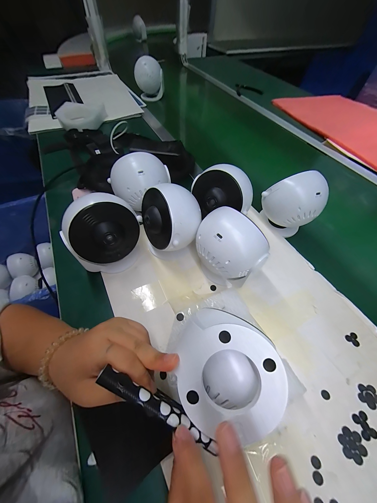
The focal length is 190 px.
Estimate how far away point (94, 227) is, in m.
0.259
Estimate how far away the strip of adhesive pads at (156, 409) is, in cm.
14.5
